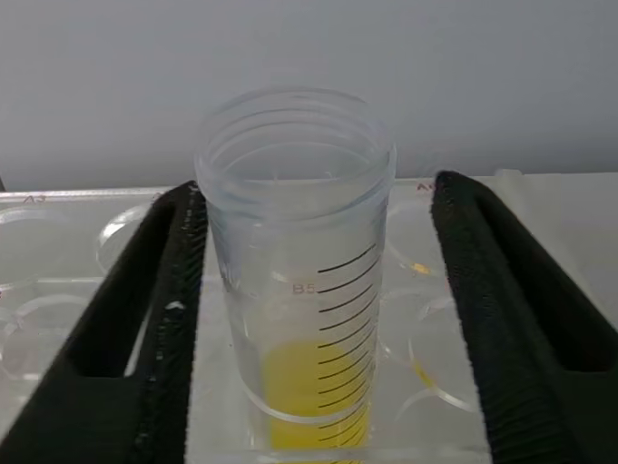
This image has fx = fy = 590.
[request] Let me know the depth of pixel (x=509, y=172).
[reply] The camera is 29.8 centimeters from pixel (x=509, y=172).
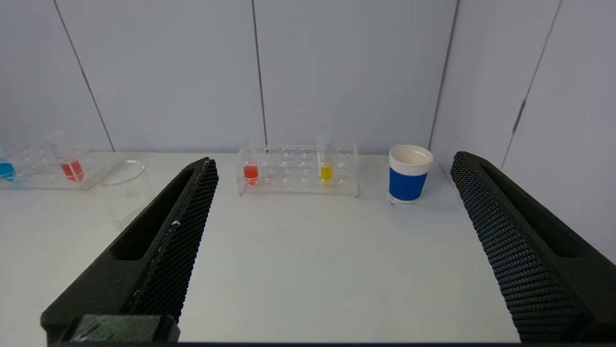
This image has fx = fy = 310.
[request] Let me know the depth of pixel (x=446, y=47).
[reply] The camera is 63.7 centimeters from pixel (x=446, y=47).
